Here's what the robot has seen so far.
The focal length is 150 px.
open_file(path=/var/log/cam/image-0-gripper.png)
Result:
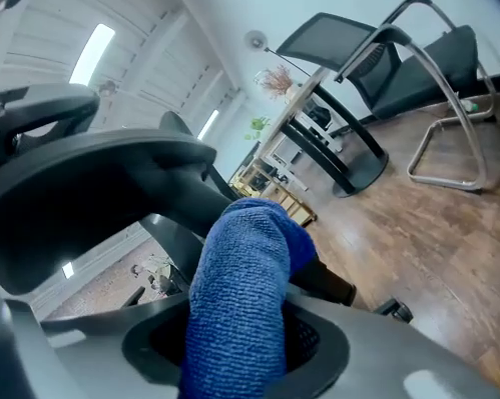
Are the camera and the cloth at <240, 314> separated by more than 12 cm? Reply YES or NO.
NO

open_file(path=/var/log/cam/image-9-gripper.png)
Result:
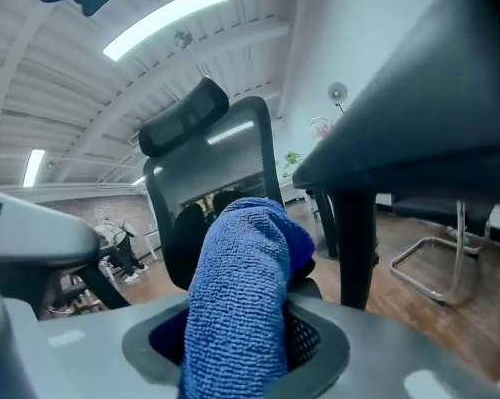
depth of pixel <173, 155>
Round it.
~50 cm

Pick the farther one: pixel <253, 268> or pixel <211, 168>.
pixel <211, 168>

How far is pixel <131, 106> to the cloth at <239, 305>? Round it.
~278 cm

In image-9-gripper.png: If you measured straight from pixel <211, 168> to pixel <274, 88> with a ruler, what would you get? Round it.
~378 cm

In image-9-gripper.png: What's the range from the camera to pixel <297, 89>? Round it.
~257 cm

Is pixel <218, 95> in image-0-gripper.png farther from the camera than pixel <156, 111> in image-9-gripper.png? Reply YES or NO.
YES

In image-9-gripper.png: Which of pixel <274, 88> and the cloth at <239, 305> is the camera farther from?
pixel <274, 88>

